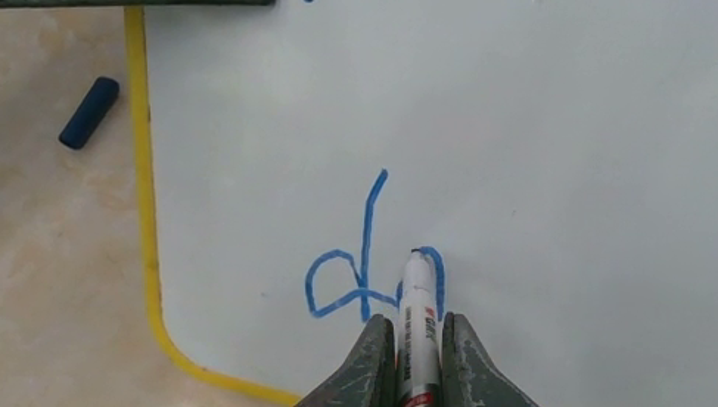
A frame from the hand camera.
Depth reading at the spot at (434, 131)? Roughly is fine. Answer: 185 mm
Of the spot at (213, 255) and the spot at (14, 161), which sits deeper in the scene? Answer: the spot at (14, 161)
Compute the norm of the vector from the spot at (213, 255) to the spot at (14, 161). Roughly is fine. Answer: 183 mm
depth from camera for the spot at (535, 96)
Roughly is fine. Answer: 172 mm
How much is the distance from the spot at (195, 320) to the spot at (434, 131)? Roughly is fine. Answer: 117 mm
